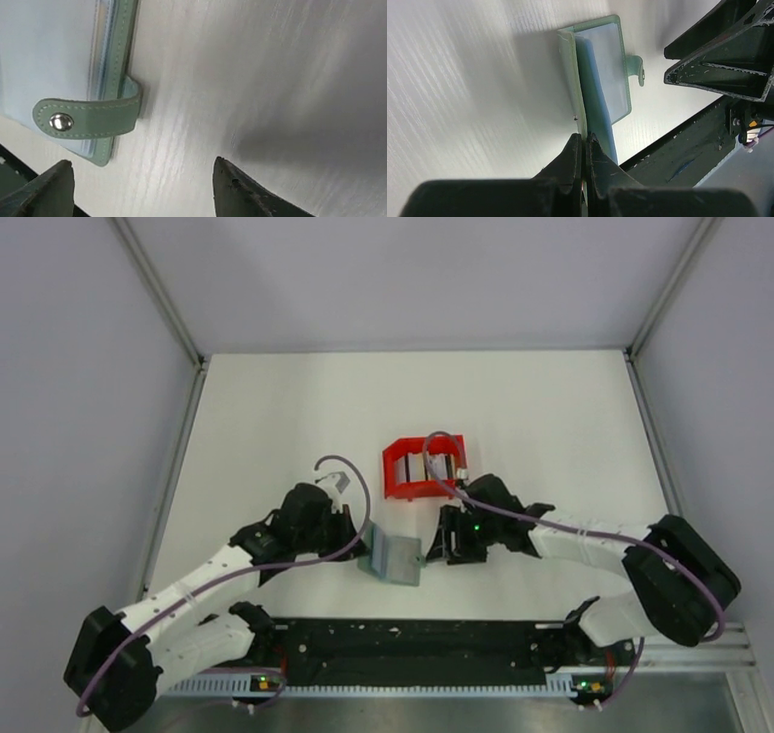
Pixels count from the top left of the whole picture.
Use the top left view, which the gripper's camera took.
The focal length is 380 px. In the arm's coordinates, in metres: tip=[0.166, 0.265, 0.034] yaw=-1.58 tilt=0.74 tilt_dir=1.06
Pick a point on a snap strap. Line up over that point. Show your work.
Snap strap: at (87, 116)
Going straight down, the gripper lands at: (180, 140)
Offset right in the picture ≈ -0.028 m
Offset up in the picture ≈ 0.014 m
Picture right, in the arm's axes = (cos(yaw), sin(yaw)) = (cos(-1.58), sin(-1.58)) = (-0.009, -1.000)
Picture up, in the arm's axes = (-sin(yaw), cos(yaw)) = (1.000, -0.009)
Move = offset right × picture right + offset up × picture up = -0.028 × (-0.009, -1.000) + 0.014 × (1.000, -0.009) = (0.014, 0.028) m
Goal = tip + move = (0.166, 0.265) + (0.014, 0.028) = (0.180, 0.293) m
Distance to move = √(0.014² + 0.028²) = 0.031 m
Lined up before the move (within 0.02 m)? 0.031 ≥ 0.02, so no
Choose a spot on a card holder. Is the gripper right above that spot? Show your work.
Card holder: at (47, 25)
Going straight down, the gripper lands at: (180, 140)
Offset right in the picture ≈ -0.061 m
Offset up in the picture ≈ 0.042 m
Picture right, in the arm's axes = (cos(yaw), sin(yaw)) = (cos(-1.58), sin(-1.58)) = (-0.009, -1.000)
Picture up, in the arm's axes = (-sin(yaw), cos(yaw)) = (1.000, -0.009)
Move = offset right × picture right + offset up × picture up = -0.061 × (-0.009, -1.000) + 0.042 × (1.000, -0.009) = (0.043, 0.061) m
Goal = tip + move = (0.166, 0.265) + (0.043, 0.061) = (0.209, 0.326) m
Distance to move = √(0.043² + 0.061²) = 0.075 m
Lined up (within 0.02 m)? 0.075 ≥ 0.02, so no
